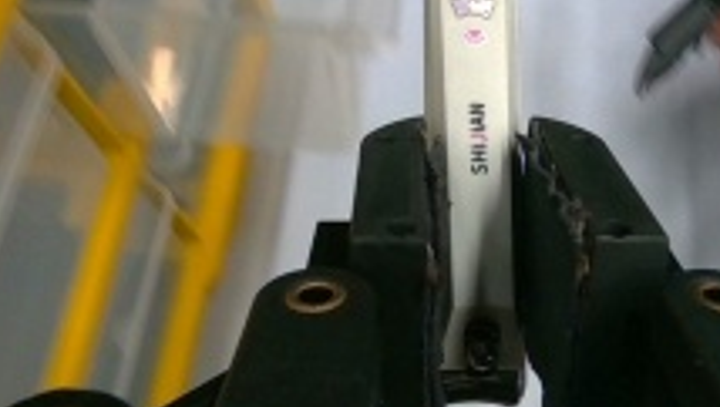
Please tell me the depth of the small white stick at (472, 142) as seen from the camera. [mm] Format: JSON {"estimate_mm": 95}
What's the range from the camera to the spot at (600, 223), in mm? Format: JSON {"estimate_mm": 73}
What's the distance to the spot at (405, 45) from the camera position, in mm? Format: JSON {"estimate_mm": 414}
Need to know the nearer one: the spot at (180, 270) or the spot at (28, 334). Format: JSON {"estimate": "spot at (28, 334)"}
Please estimate how far the spot at (28, 334) lies from the small white stick at (472, 142). [mm] Format: JSON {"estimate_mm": 179}
I'd like the distance from the camera to the spot at (317, 176). [mm] Format: JSON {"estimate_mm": 389}
